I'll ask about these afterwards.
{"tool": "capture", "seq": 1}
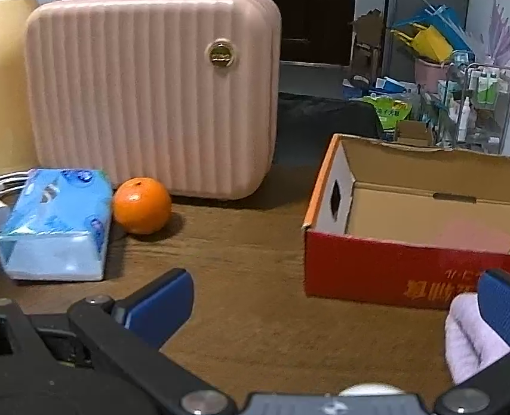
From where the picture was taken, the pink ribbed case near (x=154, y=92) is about 459 mm away.
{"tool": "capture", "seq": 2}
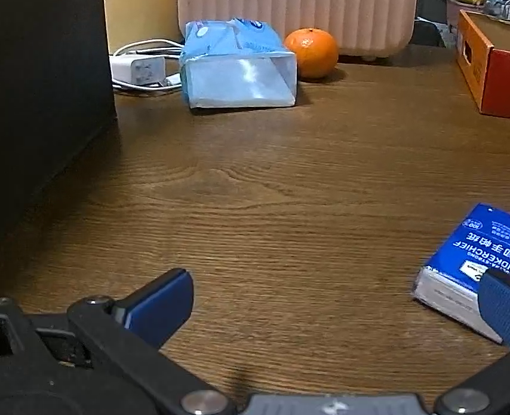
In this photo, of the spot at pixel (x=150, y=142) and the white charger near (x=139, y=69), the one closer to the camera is the spot at pixel (x=150, y=142).
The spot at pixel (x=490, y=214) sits 224 mm from the camera.
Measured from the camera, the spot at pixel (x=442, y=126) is 378 mm away.
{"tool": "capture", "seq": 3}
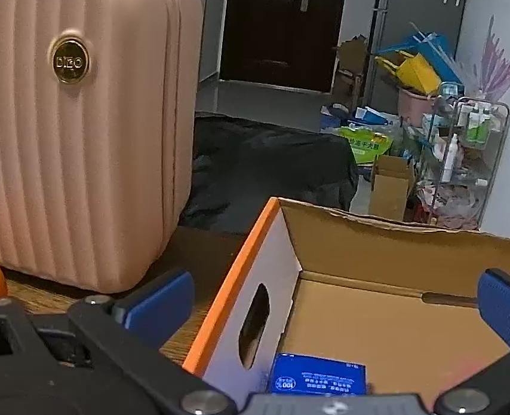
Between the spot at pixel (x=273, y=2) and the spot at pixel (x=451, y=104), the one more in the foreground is the spot at pixel (x=451, y=104).
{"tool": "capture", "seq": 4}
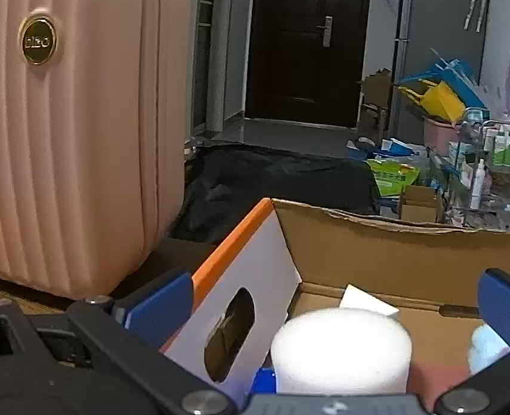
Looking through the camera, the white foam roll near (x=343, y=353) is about 174 mm away.
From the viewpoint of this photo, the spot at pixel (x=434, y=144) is 2328 mm away.
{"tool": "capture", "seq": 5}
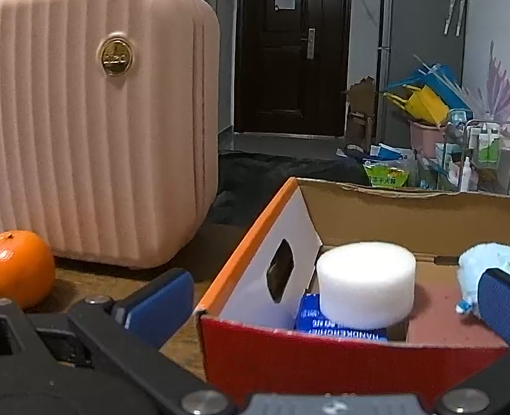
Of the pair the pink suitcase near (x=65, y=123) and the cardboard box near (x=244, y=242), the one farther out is the pink suitcase.
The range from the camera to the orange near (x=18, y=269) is 291 mm.
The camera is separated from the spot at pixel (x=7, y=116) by 327 mm.
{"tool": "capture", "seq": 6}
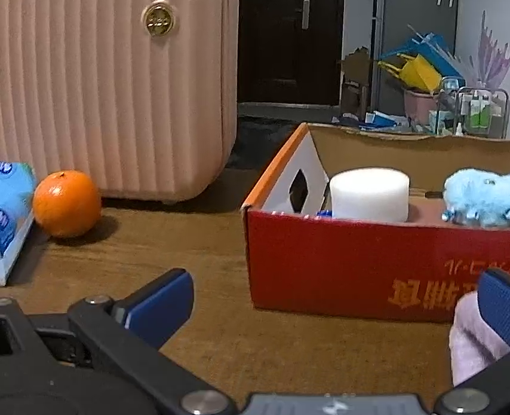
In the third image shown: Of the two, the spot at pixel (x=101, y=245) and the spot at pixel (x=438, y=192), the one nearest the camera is the spot at pixel (x=101, y=245).
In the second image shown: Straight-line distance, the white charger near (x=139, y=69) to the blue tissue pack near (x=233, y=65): 121 mm.
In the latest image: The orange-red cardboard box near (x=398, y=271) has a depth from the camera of 246 mm.
